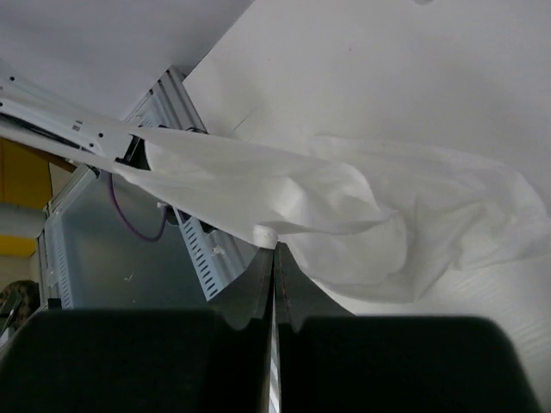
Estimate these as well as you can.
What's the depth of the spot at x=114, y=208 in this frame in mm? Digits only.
717
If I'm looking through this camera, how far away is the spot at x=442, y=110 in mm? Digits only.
393
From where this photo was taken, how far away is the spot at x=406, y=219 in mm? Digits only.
385
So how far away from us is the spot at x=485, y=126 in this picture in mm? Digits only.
364
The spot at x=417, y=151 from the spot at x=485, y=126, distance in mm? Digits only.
74
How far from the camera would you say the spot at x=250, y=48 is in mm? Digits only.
606
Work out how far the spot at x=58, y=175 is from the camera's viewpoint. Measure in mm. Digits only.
2411
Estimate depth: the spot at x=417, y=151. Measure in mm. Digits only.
398
